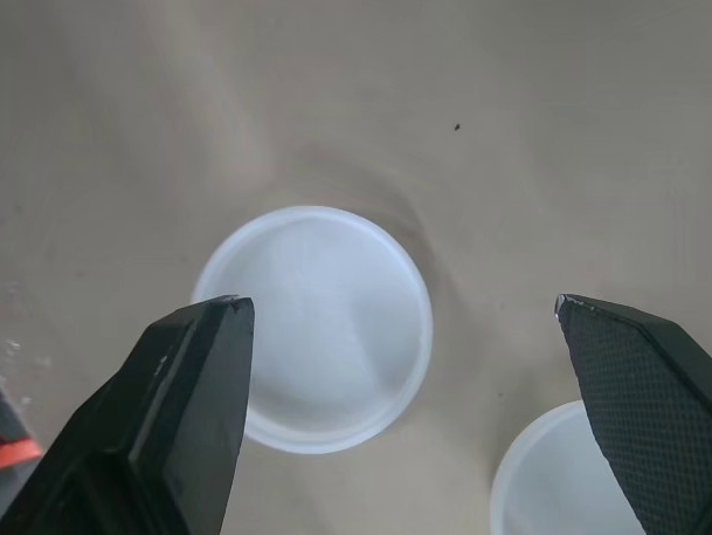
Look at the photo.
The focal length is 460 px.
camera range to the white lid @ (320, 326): 5.4 inches
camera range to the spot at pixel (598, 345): 3.4 inches
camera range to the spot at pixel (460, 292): 5.7 inches
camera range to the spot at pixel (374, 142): 5.8 inches
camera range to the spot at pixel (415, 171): 5.8 inches
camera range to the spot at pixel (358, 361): 5.4 inches
